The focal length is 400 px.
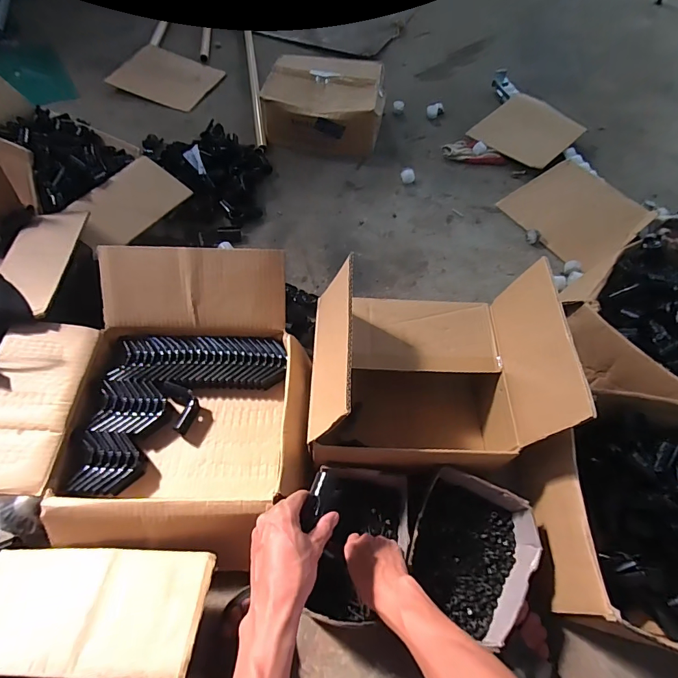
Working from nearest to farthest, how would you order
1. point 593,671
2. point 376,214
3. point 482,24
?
1. point 593,671
2. point 376,214
3. point 482,24

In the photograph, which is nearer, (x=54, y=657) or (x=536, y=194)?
(x=54, y=657)

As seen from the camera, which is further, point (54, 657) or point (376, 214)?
point (376, 214)

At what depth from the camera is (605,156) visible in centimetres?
120.8

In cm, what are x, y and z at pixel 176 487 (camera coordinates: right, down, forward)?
(-24.2, 22.1, 60.1)

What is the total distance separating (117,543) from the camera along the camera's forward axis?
54.7 cm

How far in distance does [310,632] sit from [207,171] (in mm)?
999

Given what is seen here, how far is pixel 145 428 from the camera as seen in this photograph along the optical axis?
0.630 metres

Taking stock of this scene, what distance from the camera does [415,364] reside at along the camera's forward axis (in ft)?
2.237

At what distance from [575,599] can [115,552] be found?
0.619 meters

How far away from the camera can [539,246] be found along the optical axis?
99.3 cm

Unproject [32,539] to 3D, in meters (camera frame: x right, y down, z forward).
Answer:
(-0.475, 0.310, 0.624)

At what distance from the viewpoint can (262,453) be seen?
633mm

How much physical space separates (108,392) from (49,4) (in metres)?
1.634

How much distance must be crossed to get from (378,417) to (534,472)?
0.277 m

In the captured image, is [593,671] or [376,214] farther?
[376,214]

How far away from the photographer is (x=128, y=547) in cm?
54.8

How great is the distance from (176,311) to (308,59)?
3.083ft

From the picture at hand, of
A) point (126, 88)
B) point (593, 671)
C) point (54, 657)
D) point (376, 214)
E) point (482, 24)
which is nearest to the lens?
point (54, 657)

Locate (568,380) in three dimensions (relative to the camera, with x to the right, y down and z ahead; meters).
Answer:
(0.301, 0.055, 0.528)

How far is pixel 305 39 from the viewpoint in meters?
1.493

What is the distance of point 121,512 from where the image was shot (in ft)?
1.766

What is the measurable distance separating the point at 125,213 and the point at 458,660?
3.024 ft
